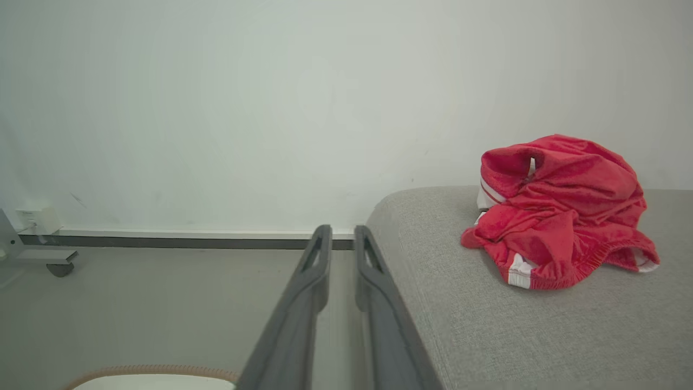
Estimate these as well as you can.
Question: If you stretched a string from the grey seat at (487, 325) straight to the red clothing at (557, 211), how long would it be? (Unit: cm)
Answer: 15.0 cm

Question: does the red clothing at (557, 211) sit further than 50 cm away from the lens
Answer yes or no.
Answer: no

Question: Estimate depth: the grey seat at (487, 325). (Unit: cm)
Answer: 25.2 cm

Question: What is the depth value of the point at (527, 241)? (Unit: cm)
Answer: 27.3 cm

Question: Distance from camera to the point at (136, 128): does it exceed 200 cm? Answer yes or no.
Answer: no

